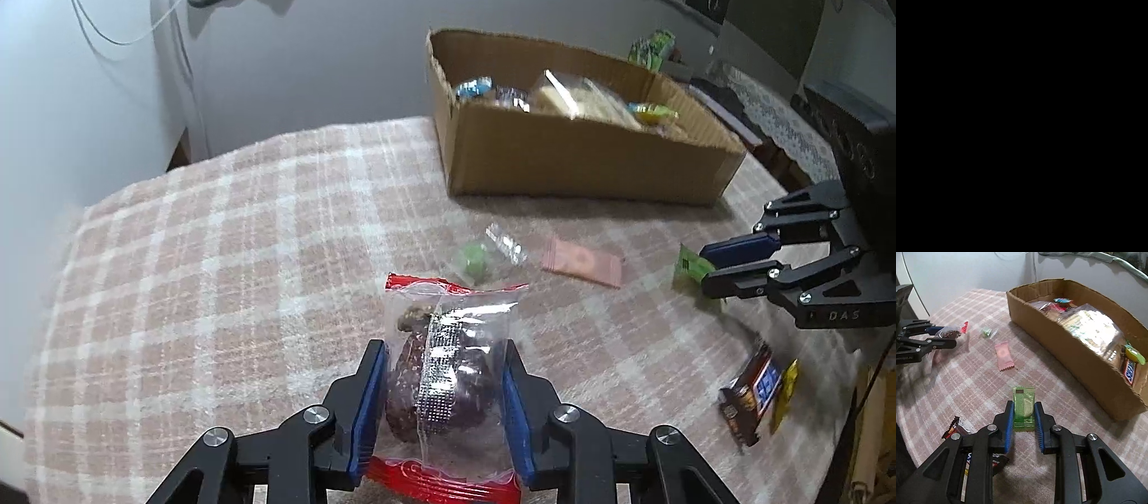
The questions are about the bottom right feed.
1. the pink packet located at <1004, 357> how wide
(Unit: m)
Around 0.021 m, I'd say.
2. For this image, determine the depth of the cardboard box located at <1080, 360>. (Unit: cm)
Roughly 11.6 cm.
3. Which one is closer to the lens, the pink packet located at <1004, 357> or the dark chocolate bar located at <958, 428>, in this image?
It looks like the dark chocolate bar is nearer.
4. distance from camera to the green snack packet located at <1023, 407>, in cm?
Its depth is about 12.4 cm.
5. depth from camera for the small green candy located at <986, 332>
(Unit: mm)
Roughly 205 mm.
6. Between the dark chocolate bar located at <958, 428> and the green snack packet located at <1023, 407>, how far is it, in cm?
Looks like 7.6 cm.
